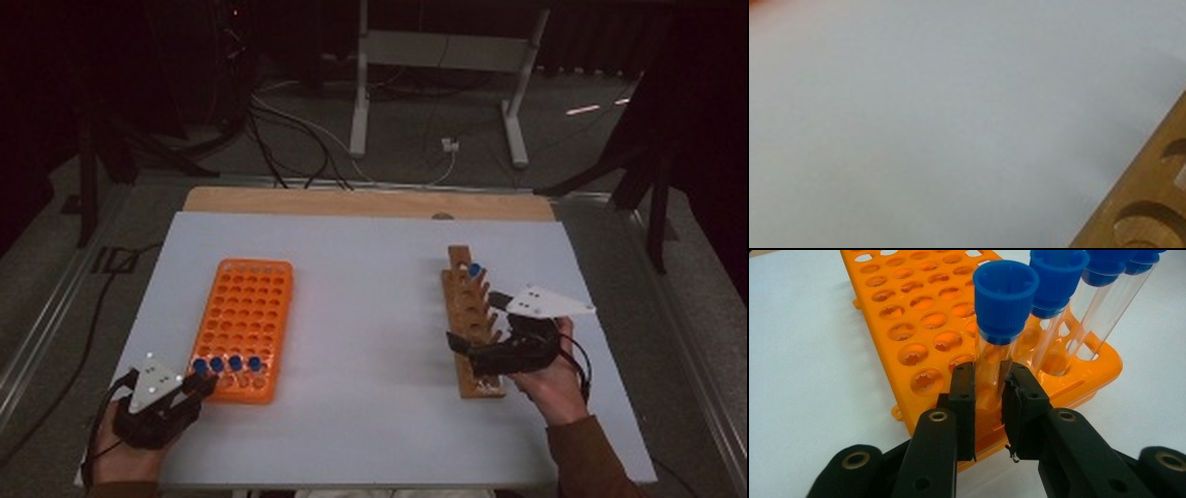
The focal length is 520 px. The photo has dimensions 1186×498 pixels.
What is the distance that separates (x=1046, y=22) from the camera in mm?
344

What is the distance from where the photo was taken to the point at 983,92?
304mm

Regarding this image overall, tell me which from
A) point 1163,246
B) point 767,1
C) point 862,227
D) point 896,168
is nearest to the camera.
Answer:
point 1163,246

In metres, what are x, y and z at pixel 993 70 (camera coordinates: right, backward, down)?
(0.016, -0.315, -0.033)

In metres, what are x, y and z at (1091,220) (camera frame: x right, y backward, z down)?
(0.036, -0.156, 0.028)

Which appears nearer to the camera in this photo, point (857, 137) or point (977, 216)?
point (977, 216)

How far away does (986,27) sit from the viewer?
34.0cm

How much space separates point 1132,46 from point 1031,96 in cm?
7.9

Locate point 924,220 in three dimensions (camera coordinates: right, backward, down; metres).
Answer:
(-0.021, -0.250, 0.045)

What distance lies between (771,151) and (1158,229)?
199mm

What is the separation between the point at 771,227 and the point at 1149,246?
0.563 ft

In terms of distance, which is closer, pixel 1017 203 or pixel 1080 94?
pixel 1017 203

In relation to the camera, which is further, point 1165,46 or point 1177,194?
point 1165,46

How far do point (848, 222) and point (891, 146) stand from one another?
48 millimetres

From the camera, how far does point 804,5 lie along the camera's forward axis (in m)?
0.355

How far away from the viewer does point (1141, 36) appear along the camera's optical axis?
0.335 meters

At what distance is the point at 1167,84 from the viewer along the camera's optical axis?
1.011 ft

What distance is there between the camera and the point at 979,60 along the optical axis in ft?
1.051

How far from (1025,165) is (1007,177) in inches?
0.45

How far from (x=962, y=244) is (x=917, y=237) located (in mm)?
21

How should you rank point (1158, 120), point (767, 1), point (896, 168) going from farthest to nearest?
point (767, 1) → point (1158, 120) → point (896, 168)

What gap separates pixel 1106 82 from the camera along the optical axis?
12.15 inches

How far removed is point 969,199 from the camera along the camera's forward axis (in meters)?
0.258
